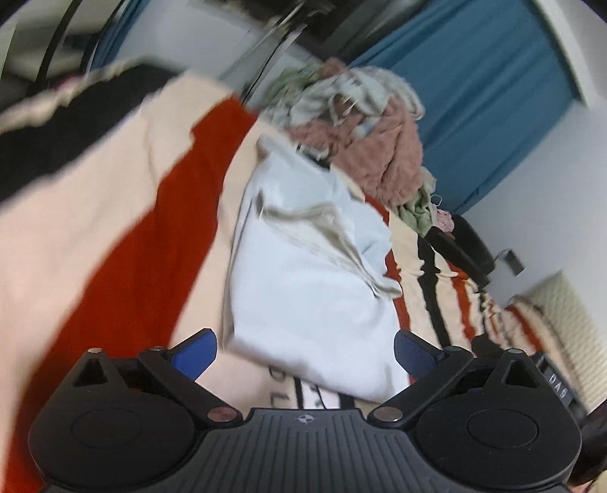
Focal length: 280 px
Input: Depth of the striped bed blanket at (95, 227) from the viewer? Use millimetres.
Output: 185mm.
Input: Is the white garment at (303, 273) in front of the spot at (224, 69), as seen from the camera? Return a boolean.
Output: True
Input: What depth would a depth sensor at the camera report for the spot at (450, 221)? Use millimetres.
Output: 1648mm.
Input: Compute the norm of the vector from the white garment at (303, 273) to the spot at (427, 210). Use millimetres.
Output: 1308mm.
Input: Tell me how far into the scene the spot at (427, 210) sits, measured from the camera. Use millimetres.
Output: 1412mm.
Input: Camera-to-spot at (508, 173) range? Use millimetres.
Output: 1657mm.
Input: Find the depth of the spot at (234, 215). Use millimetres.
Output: 313mm.
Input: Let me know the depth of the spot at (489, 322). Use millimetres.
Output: 870mm.
